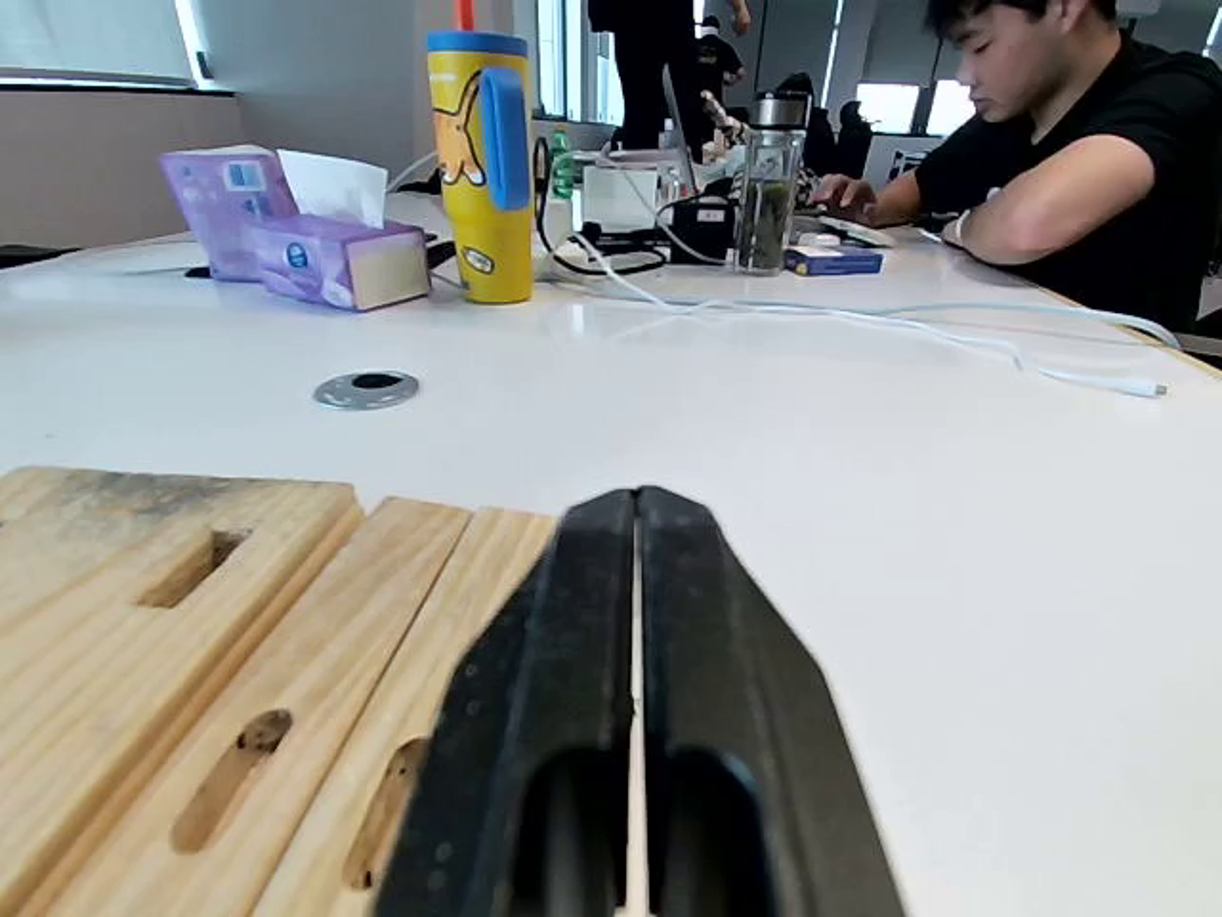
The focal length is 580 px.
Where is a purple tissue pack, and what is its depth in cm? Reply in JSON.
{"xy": [231, 190], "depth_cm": 53.6}
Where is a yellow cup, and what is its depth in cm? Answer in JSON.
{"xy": [478, 67], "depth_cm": 44.8}
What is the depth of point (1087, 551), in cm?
22.6
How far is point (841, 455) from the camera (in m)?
0.29
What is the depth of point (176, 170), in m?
0.53
